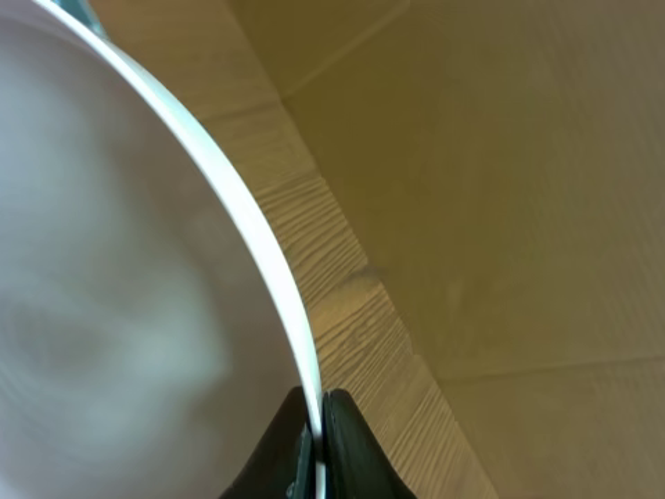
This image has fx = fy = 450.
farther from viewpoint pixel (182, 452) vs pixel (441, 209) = pixel (441, 209)
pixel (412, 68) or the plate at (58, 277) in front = the plate at (58, 277)
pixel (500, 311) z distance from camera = 46 cm
